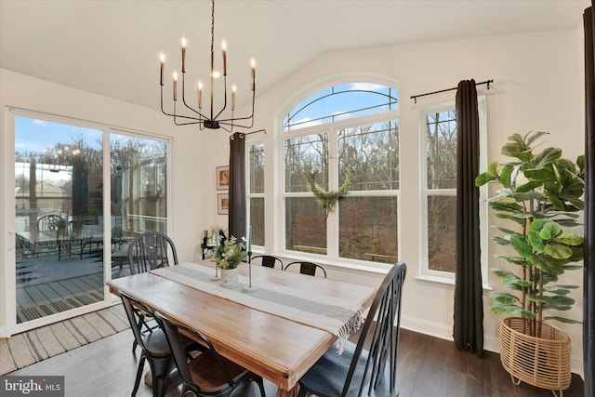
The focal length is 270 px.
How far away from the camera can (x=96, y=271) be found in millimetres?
3363

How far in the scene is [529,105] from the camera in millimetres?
2258

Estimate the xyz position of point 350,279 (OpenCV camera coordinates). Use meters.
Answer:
(0.62, 0.95, 3.15)

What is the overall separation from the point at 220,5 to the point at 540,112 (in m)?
2.98

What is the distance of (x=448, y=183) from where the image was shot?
2723 mm

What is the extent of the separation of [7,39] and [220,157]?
2587 mm

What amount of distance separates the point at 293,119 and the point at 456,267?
2.71m

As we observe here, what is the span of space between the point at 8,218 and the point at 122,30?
2.20 m

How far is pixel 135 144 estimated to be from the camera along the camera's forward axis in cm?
378

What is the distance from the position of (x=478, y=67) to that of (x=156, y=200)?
426 cm

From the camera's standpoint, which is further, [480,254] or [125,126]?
[125,126]

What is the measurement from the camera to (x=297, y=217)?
3801 mm

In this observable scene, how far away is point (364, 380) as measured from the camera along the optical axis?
123cm

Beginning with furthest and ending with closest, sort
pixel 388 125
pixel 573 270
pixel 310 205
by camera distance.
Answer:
1. pixel 310 205
2. pixel 388 125
3. pixel 573 270

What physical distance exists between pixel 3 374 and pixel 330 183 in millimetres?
3413

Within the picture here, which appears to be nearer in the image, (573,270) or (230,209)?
(573,270)

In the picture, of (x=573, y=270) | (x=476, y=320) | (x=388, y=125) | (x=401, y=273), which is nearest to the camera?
(x=401, y=273)

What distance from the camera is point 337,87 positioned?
11.3ft

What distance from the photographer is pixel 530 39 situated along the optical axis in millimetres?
2246

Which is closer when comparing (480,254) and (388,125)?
(480,254)

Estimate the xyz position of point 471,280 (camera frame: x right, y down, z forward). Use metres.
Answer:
(1.53, 0.72, 2.34)

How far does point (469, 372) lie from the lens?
6.96ft

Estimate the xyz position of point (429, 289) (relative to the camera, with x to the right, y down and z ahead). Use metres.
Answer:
(1.32, 0.92, 2.70)
